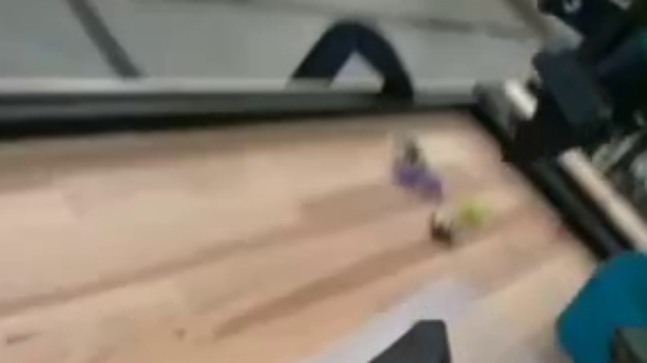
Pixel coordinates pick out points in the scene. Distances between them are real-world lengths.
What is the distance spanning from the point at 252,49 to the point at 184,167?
2039 mm

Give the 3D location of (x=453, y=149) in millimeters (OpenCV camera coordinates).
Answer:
(124, -30, 693)

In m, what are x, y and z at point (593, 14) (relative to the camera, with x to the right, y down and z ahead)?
(0.176, -0.110, 0.468)

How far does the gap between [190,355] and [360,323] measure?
0.12 metres

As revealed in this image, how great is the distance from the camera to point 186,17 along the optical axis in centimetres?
237.7

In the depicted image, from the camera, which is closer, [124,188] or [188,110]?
[124,188]

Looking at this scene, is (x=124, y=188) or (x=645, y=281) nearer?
(x=124, y=188)

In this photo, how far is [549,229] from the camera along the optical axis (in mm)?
690

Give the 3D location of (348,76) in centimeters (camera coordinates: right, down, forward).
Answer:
(2.5, -9.3, 67.8)

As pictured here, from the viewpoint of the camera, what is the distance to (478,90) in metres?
0.77

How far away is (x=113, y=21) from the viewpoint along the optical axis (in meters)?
2.14

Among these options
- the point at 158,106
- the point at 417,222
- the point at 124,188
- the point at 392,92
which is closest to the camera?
the point at 124,188

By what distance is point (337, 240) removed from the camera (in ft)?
1.63

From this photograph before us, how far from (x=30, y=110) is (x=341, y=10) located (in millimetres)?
2750

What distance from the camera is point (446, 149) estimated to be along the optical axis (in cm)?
68.3

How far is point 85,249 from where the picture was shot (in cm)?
38.5

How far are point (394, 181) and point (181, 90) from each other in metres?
0.18

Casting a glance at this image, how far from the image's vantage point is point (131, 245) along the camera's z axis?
402 millimetres

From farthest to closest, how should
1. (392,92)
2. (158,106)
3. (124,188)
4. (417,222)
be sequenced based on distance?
(392,92), (417,222), (158,106), (124,188)

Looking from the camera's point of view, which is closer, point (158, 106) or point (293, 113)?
point (158, 106)

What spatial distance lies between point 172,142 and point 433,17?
3.32 meters

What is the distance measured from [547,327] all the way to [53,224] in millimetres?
363

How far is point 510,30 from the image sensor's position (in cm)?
424.2
